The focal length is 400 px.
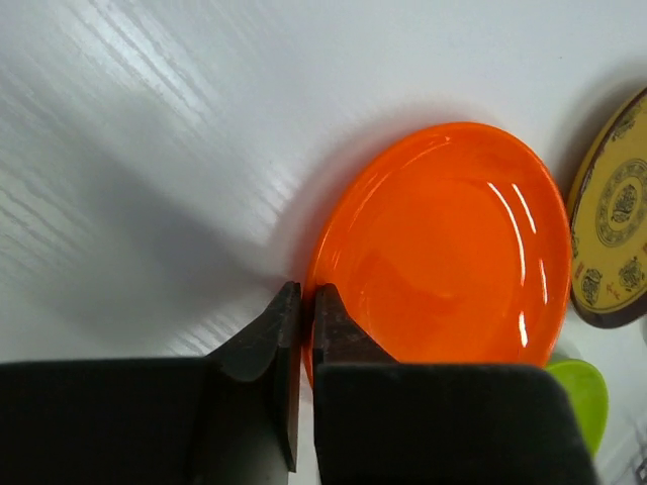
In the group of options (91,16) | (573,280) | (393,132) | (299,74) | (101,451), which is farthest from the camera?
(573,280)

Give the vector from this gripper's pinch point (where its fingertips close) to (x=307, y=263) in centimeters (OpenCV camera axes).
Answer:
(-0.1, -1.0, 0.6)

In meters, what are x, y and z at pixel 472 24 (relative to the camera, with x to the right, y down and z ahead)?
(0.059, -0.091, 0.159)

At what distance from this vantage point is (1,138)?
105 millimetres

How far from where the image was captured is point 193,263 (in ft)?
0.45

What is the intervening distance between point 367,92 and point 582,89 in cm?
12.6

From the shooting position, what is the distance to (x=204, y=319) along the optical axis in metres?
0.14

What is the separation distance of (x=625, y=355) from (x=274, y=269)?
0.967ft

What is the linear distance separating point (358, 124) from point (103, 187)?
0.294 feet

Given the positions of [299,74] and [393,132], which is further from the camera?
[393,132]

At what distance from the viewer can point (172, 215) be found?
0.13m

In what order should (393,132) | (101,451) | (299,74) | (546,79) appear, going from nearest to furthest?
(101,451) → (299,74) → (393,132) → (546,79)

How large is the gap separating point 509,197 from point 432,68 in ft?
0.23

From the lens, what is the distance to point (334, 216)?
0.481 ft

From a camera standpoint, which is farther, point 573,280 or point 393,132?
point 573,280

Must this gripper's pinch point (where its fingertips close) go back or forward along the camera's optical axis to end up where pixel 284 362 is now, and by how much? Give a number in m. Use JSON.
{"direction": "back", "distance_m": 0.061}

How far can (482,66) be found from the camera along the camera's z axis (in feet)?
0.55

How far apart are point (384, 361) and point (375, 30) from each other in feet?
0.39

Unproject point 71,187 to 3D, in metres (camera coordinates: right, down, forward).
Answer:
(-0.075, -0.018, 0.115)

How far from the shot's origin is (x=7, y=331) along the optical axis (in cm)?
11.8

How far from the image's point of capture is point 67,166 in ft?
0.37

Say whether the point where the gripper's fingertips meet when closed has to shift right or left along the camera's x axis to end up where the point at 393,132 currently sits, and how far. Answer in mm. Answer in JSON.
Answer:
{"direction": "right", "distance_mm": 32}

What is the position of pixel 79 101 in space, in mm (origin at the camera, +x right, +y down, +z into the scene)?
(-70, -41, 110)

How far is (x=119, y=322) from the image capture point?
0.13 meters

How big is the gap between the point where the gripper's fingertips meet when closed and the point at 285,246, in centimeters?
2.0

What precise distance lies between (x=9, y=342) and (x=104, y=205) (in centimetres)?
5.0

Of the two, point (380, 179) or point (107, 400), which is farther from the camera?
point (380, 179)
